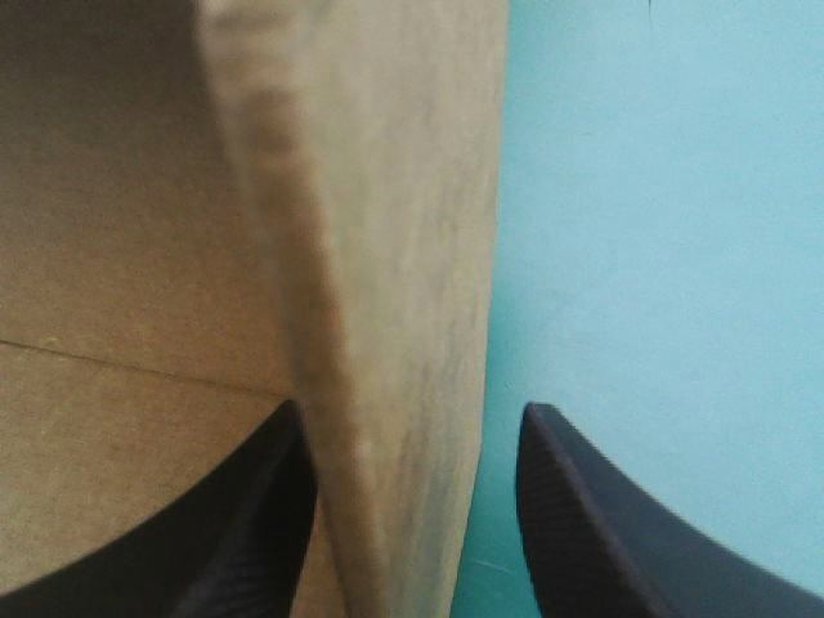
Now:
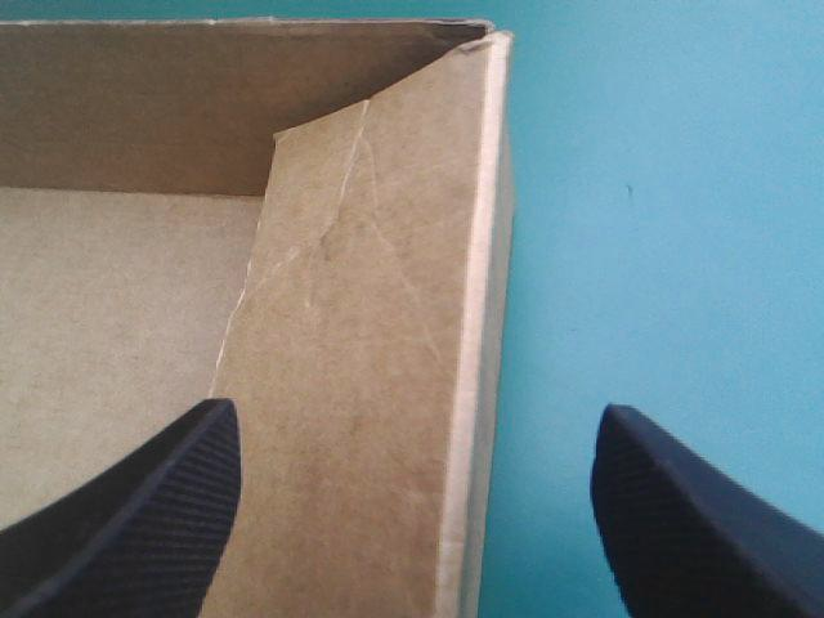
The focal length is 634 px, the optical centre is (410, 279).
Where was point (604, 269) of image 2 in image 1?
[608, 80]
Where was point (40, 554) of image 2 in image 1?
on the gripper
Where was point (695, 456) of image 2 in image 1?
on the gripper
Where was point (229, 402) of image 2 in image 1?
on the gripper
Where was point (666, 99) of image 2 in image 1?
out of view
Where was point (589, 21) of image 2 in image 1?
out of view
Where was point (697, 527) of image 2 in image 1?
on the gripper
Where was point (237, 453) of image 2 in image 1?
on the gripper
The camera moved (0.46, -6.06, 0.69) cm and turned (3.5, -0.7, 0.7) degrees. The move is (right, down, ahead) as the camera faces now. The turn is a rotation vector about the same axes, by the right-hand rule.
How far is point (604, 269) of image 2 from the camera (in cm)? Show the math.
Match in image 1: (608, 80)
Lens distortion: small
Corrected for the turn = (608, 80) rotated by (-3.5, 0.7, -0.7) degrees = (611, 119)
Shift in y = 119 - 269 = -150 px
Pixels from centre = 119 - 279 = -160 px
Depth = (focal length * move down - pixels from centre * move ahead) / shift = (634 * (-6.06) - (-160) * 0.69) / (-150) = (-3842.04 - (-110.4)) / (-150) = -3731.64 / (-150) = 24.9 cm
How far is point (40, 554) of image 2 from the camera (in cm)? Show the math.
Match in image 1: it moves with the camera, so can't triangulate
Depth ~ 6.9 cm
